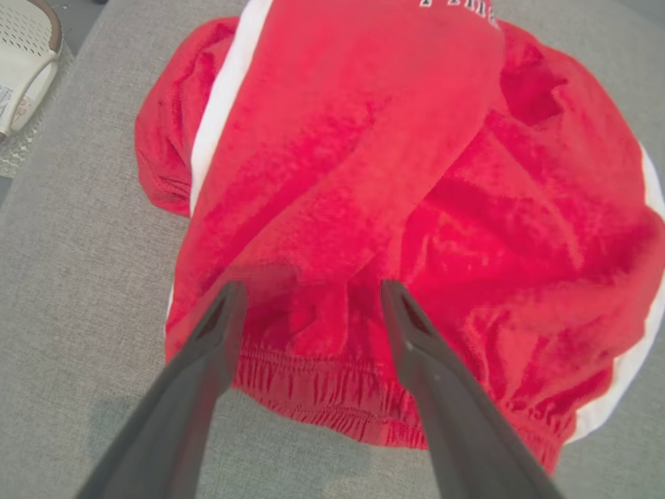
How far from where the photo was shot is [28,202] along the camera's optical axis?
0.168 meters

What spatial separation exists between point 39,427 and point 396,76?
223mm

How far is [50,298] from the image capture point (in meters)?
0.163

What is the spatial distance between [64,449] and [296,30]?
0.214m

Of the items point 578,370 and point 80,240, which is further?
point 80,240

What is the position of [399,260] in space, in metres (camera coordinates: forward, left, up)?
(0.131, -0.025, -0.004)

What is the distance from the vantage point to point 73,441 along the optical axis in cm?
15.8

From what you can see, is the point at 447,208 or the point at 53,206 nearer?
the point at 447,208

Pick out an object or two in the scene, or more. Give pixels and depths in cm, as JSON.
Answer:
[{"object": "garment", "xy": [404, 207], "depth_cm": 11.7}]

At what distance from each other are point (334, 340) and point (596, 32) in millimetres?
340

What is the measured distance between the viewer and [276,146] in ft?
0.379

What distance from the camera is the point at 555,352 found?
131 mm

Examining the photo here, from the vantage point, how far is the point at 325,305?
120 mm

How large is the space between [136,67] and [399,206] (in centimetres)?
17.6

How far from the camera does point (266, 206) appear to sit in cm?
11.6

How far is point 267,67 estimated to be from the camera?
0.119 meters

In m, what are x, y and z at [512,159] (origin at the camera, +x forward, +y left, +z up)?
(0.134, -0.069, 0.035)
